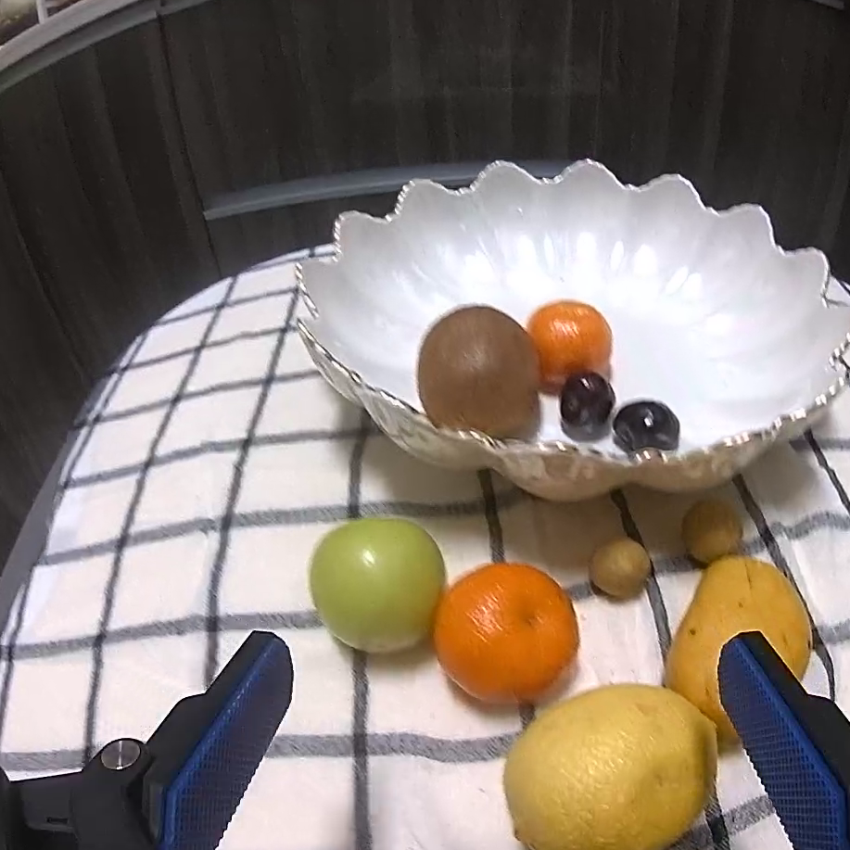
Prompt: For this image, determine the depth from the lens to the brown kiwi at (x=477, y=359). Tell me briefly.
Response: Maybe 9.3 in.

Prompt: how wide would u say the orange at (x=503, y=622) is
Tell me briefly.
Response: 1.8 in

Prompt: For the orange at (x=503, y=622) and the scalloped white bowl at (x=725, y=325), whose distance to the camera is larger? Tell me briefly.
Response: The scalloped white bowl, I'd say.

